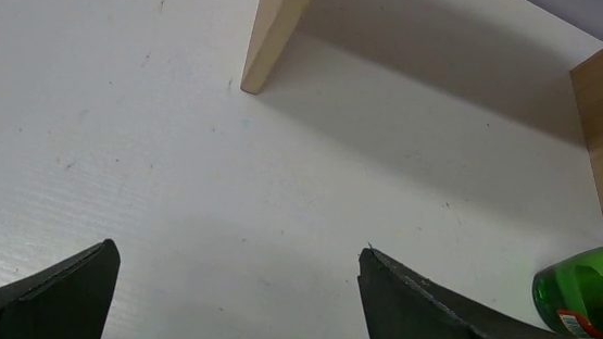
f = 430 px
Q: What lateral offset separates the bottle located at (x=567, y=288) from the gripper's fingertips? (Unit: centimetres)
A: 24.6cm right
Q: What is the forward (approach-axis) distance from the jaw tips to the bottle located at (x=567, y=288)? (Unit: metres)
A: 0.078m
